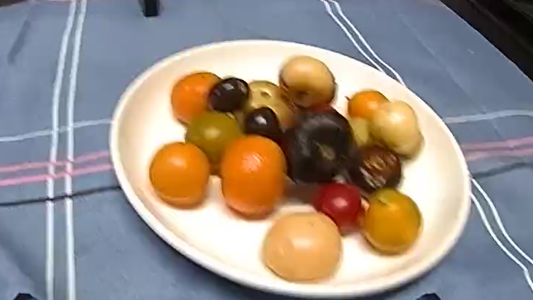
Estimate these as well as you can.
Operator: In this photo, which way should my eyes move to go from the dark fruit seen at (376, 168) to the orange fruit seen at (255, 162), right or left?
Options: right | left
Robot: left
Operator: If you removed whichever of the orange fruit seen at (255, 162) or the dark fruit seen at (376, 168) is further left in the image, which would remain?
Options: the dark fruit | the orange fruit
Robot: the dark fruit
